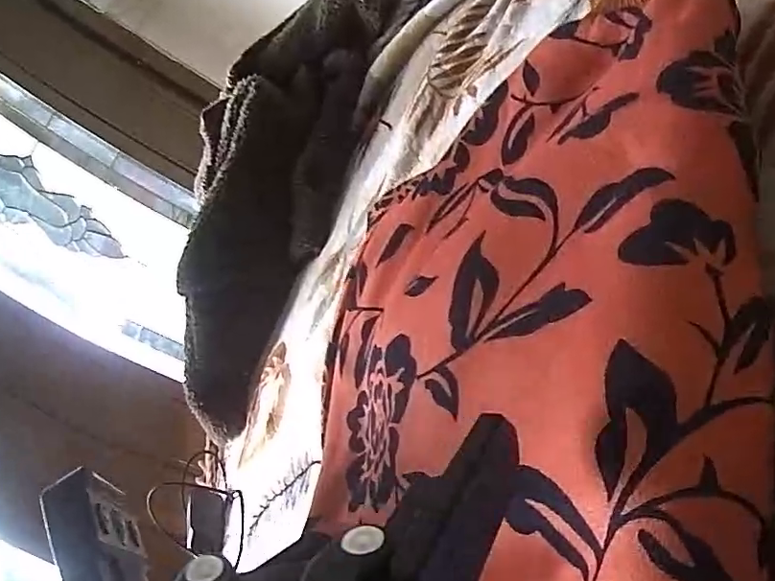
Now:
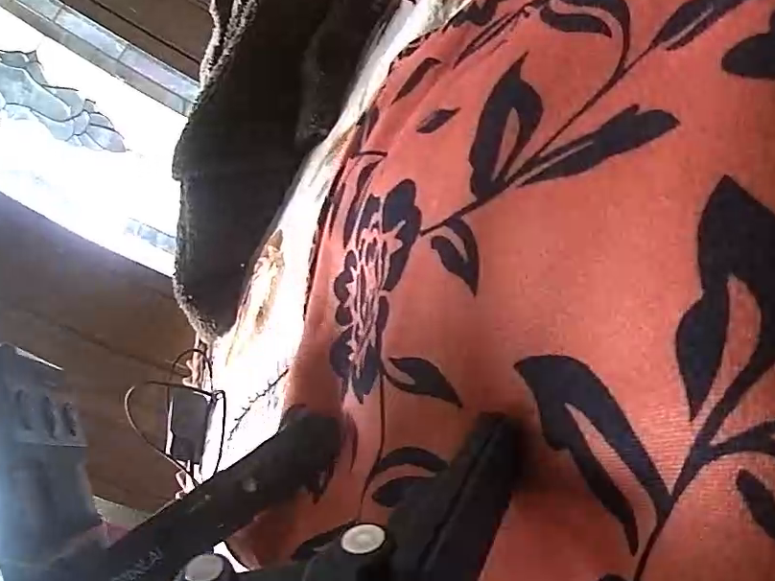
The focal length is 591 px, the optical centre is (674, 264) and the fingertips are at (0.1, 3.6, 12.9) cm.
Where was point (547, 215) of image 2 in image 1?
[507, 364]
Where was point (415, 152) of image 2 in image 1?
[406, 312]
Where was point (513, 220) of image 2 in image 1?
[483, 368]
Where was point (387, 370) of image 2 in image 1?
[400, 483]
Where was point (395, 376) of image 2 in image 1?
[405, 487]
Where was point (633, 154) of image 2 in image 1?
[563, 321]
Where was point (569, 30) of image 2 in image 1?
[513, 214]
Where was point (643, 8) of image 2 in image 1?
[566, 195]
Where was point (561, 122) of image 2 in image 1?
[512, 291]
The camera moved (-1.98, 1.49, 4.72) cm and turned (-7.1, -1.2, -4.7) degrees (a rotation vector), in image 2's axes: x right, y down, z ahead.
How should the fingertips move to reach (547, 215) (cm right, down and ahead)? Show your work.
Match in image 1: (507, 364)
Lens distortion: too large to triangulate
Depth ~ 11.2 cm
Right of the camera = (x - centre x) * depth / focal length = (547 - 674) * 11.2 / 591 = -2.4 cm
Down from the camera = (y - centre y) * depth / focal length = (215 - 264) * 11.2 / 591 = -0.9 cm
From the fingertips = (right, down, depth) - fingertips = (-2.4, -0.9, 11.2) - (0.1, 3.6, 12.9) = (-2.5, -4.5, -1.7) cm
Between the fingers? no
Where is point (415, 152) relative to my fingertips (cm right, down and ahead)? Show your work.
Match in image 1: (406, 312)
Lens distortion: too large to triangulate
Depth ~ 15.5 cm
Right of the camera ~ -7.4 cm
Down from the camera ~ -3.2 cm
From the fingertips = (right, down, depth) - fingertips = (-7.4, -3.2, 15.5) - (0.1, 3.6, 12.9) = (-7.5, -6.8, 2.6) cm
Between the fingers? no
